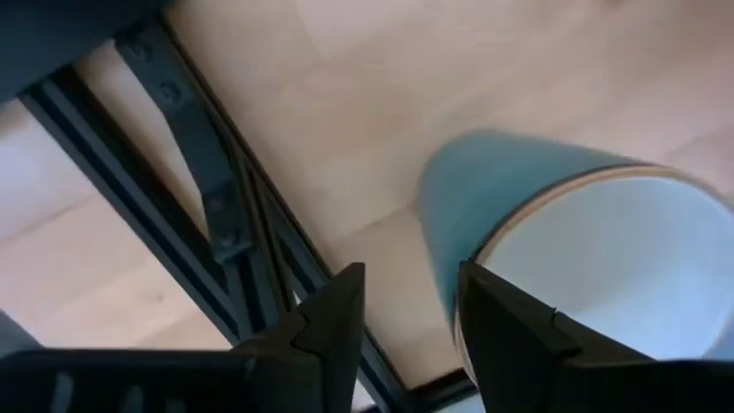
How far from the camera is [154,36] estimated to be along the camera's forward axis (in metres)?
0.17

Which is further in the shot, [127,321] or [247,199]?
[127,321]

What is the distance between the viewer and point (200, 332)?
249mm

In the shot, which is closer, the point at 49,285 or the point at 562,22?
the point at 562,22

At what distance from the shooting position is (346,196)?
0.23m

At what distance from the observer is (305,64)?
195 mm

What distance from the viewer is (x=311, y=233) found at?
233mm

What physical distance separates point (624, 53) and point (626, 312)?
157 mm

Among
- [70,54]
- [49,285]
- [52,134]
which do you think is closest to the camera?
[70,54]

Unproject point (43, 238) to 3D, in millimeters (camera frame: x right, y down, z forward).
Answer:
(-194, 16, 217)

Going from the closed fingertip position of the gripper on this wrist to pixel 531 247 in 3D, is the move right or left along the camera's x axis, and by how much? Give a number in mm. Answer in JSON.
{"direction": "right", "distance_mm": 37}

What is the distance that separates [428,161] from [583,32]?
10.6 centimetres

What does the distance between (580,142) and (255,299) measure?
0.666ft

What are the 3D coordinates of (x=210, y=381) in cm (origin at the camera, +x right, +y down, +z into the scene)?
(-1.5, 1.7, 3.6)

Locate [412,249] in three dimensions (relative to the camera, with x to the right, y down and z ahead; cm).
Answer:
(2.7, 2.5, 24.2)

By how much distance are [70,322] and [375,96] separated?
0.24m

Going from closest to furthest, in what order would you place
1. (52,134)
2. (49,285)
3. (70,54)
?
(70,54) < (52,134) < (49,285)

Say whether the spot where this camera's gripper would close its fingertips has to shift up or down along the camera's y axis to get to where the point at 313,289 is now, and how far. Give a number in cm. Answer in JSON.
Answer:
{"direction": "down", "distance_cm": 3.0}

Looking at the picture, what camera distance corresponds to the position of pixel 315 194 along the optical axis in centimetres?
22.4

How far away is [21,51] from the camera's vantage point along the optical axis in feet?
0.55

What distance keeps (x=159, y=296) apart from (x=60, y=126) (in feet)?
0.37

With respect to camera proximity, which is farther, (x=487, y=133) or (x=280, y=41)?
(x=487, y=133)

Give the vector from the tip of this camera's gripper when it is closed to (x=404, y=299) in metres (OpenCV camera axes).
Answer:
(0.013, 0.043, 0.148)

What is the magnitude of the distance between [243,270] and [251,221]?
21 millimetres

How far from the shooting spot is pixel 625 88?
8.29 inches

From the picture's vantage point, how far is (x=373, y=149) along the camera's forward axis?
21.5 centimetres

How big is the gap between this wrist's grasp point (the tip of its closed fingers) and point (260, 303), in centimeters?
7.4
